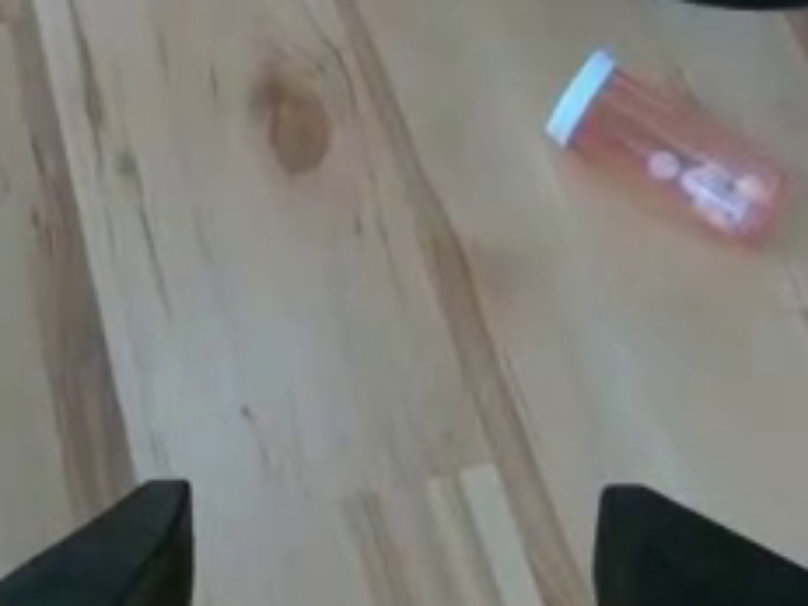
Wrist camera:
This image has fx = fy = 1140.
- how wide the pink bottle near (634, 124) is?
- 30mm
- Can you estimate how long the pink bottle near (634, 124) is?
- 68mm
